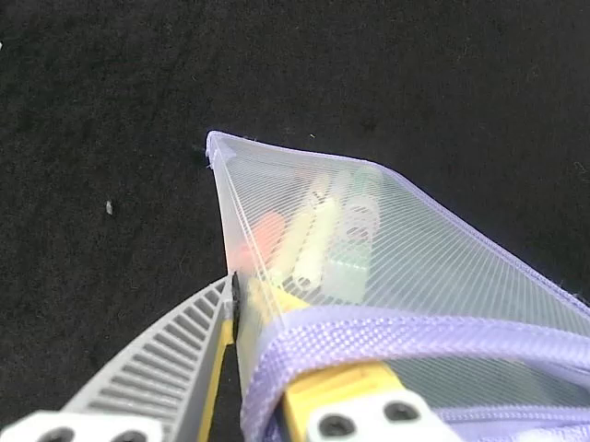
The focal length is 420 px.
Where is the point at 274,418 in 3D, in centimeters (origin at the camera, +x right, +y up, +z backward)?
(-0.2, -4.5, -9.4)

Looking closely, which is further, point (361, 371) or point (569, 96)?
point (569, 96)

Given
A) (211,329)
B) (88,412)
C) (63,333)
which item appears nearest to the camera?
(88,412)

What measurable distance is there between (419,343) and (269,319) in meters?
0.036

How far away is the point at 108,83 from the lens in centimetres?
26.3

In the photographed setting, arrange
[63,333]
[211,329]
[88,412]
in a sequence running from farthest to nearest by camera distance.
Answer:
[63,333] → [211,329] → [88,412]

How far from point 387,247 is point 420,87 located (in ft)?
0.459

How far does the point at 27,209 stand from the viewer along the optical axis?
0.826ft

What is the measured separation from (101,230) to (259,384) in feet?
0.651

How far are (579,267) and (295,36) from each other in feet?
0.919

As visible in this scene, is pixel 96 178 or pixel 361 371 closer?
pixel 361 371

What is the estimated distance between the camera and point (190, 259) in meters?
0.269

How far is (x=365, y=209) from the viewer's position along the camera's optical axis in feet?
0.841

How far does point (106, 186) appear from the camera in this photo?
0.261 m

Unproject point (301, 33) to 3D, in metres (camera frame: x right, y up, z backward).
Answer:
(0.012, 0.126, -0.290)

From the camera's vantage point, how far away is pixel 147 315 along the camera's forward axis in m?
0.262

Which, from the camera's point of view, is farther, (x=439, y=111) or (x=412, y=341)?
(x=439, y=111)

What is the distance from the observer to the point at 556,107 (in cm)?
33.1

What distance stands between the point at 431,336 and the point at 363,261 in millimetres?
120

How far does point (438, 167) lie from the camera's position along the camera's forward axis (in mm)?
308

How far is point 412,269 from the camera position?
0.224m

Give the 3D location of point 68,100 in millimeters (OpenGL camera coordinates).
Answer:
(-132, 71, -259)

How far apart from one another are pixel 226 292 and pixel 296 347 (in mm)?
49
